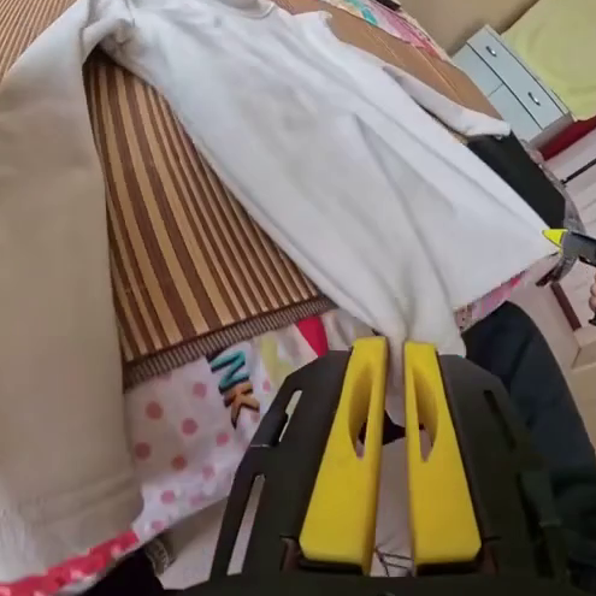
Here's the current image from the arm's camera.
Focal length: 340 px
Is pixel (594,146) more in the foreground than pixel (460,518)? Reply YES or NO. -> NO
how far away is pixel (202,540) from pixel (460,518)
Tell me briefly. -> 92.2 cm or so.
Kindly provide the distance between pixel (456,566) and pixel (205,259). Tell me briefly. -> Best guess: 24.6 cm.
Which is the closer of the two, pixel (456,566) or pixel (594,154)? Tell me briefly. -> pixel (456,566)
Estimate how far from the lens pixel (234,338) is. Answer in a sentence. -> It's about 23.8 cm away.
